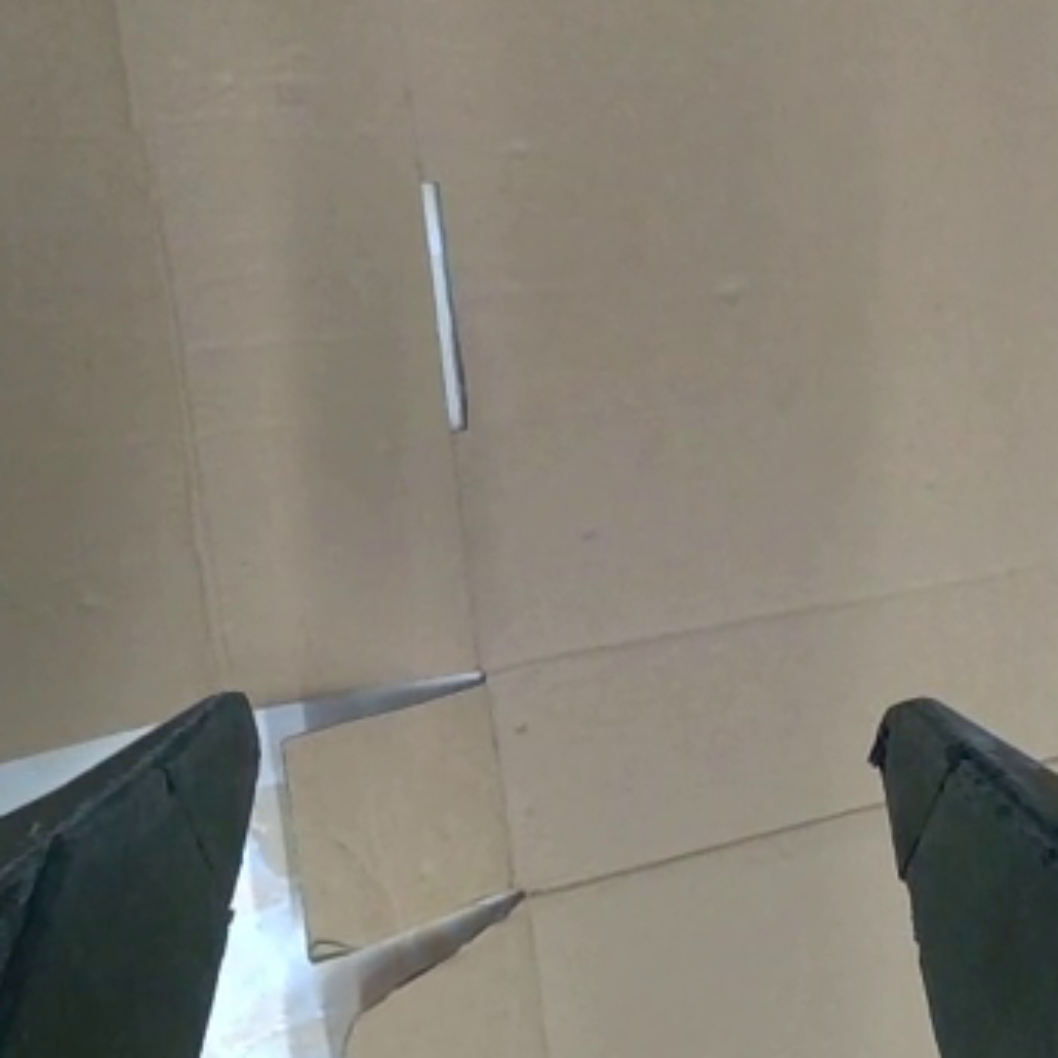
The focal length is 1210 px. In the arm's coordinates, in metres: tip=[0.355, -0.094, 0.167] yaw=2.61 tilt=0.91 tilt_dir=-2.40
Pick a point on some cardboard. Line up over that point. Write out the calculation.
Cardboard: at (939, 281)
Where the gripper would land: (368, 649)
Error right in the image ≈ 0.165 m
Error up in the image ≈ 0.102 m
Image right, in the arm's axes = (cos(yaw), sin(yaw)) = (cos(2.61), sin(2.61)) = (-0.862, 0.507)
Image up, in the arm's axes = (-sin(yaw), cos(yaw)) = (-0.507, -0.862)
Move = error right × image right + error up × image up = 0.165 × (-0.862, 0.507) + 0.102 × (-0.507, -0.862) = (-0.194, -0.004) m
Target = tip + move = (0.355, -0.094) + (-0.194, -0.004) = (0.161, -0.098) m
Distance to move = √((-0.194)² + (-0.004)²) = 0.194 m
Lined up to begin with (within 0.02 m)? 0.194 ≥ 0.02, so no
